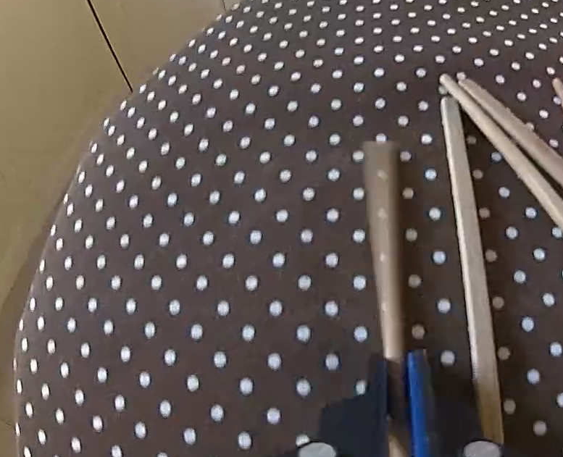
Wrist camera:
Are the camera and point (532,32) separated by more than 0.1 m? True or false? true
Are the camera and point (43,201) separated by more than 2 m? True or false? false
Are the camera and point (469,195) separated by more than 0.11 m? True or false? true
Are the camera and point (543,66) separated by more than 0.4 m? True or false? false
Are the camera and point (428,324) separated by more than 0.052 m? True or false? true
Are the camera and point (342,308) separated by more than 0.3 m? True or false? false
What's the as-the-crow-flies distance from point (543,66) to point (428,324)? approx. 0.135 m
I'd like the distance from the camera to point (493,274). approx. 0.129 m
